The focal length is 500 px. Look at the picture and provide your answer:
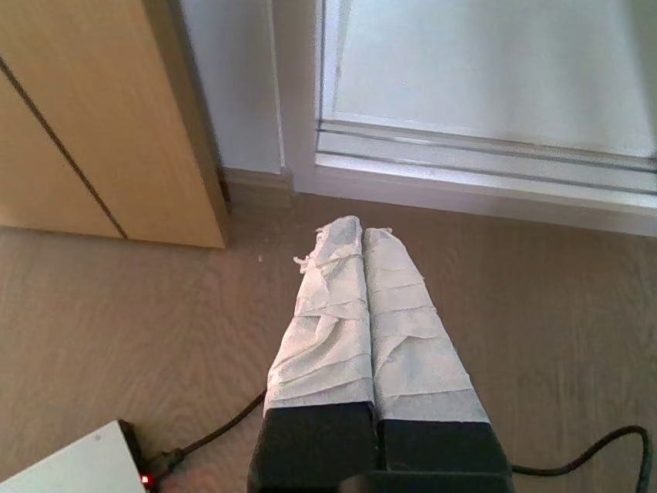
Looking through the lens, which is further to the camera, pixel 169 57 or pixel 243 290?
pixel 243 290

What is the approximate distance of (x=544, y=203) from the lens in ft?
2.636

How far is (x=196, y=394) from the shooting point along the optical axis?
0.694 m

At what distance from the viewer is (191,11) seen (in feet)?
1.691

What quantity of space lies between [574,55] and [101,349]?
0.927 meters

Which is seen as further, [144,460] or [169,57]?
[144,460]

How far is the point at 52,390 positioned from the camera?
68.9cm

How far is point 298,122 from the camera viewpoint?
0.683m

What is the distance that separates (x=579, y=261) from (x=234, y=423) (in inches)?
23.18

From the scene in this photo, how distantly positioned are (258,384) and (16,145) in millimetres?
428

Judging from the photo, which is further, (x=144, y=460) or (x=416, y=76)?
(x=416, y=76)

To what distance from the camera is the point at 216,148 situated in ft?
2.385

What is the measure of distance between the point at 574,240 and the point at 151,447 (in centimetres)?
72.0

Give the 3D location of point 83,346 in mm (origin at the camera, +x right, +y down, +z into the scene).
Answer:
(-360, 147, 717)

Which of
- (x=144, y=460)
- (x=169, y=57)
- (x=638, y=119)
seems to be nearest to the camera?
(x=169, y=57)

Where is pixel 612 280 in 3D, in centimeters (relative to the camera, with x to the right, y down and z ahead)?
(44.7, 5.4, 79.8)

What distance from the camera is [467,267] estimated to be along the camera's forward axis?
2.617 feet

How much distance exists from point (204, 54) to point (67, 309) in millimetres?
439

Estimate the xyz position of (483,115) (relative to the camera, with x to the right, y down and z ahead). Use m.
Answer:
(0.255, -0.217, 0.841)

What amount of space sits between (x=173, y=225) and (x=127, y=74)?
11.80 inches

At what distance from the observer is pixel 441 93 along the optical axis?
0.857 meters

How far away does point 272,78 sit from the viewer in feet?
1.983

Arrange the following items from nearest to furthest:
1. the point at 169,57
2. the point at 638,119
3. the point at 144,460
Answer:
the point at 169,57 < the point at 144,460 < the point at 638,119
